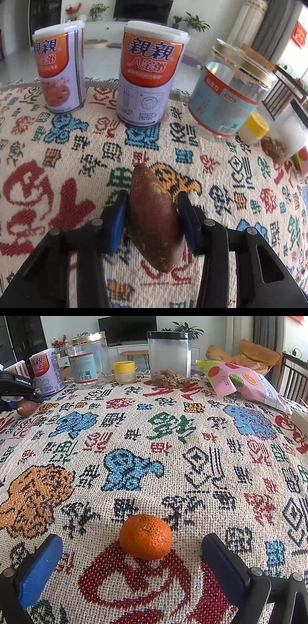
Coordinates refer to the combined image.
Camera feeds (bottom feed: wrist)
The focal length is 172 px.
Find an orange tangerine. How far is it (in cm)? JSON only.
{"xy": [145, 536], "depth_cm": 9.0}
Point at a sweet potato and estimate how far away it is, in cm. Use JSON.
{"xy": [26, 407], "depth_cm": 26.0}
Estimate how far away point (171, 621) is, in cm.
7.9
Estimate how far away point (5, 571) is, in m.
0.061
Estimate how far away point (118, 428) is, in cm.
20.4
